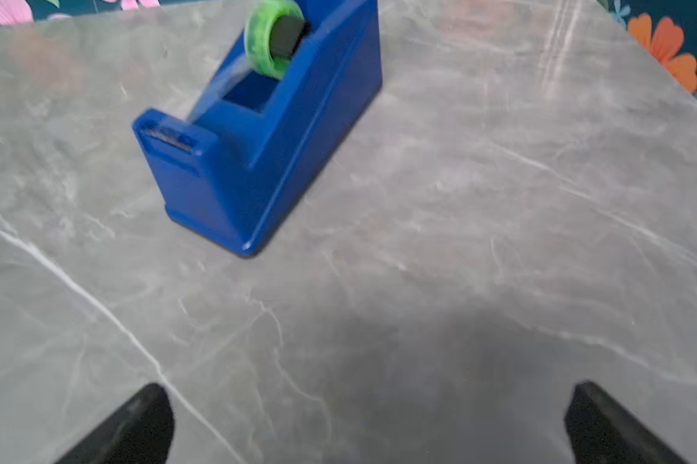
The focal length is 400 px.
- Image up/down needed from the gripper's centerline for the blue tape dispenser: up
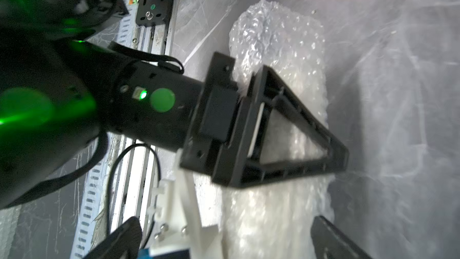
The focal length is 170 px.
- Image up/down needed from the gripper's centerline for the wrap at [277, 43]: up
